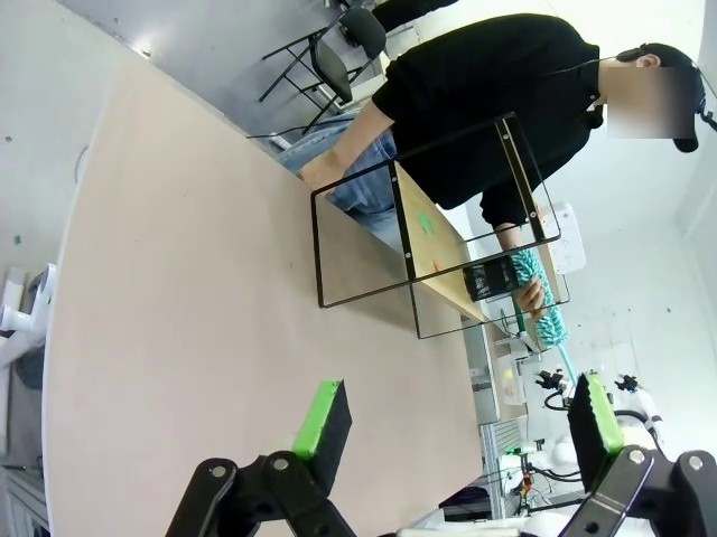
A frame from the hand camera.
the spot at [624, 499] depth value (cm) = 6.6
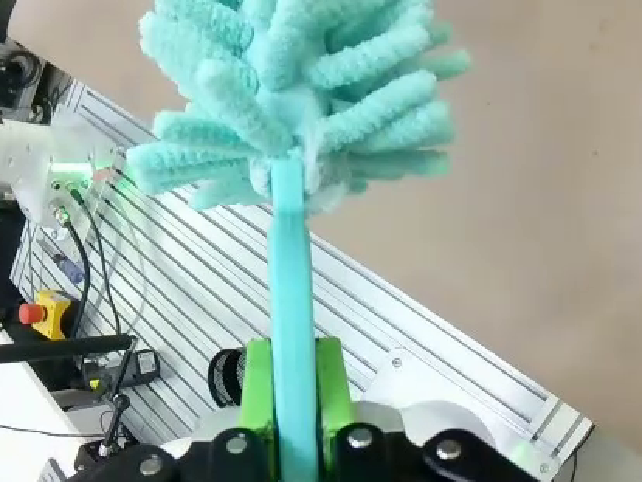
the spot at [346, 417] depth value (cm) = 11.6
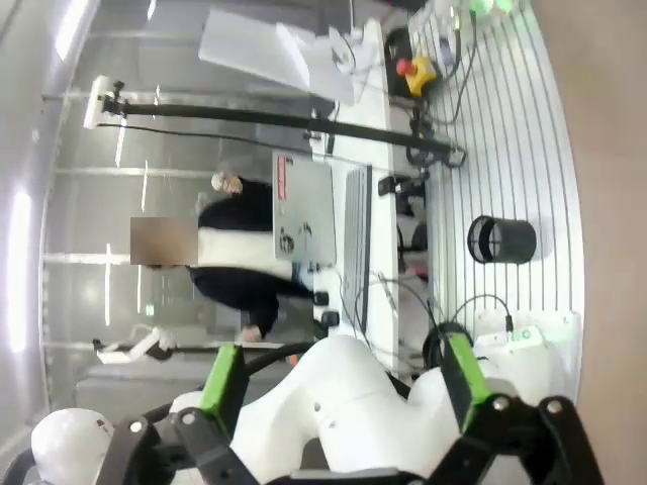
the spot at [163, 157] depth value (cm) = 228.2
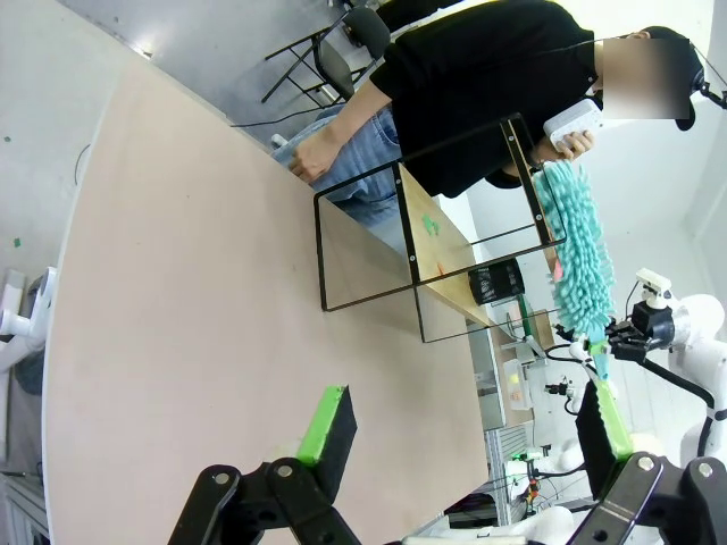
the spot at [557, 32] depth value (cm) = 70.8
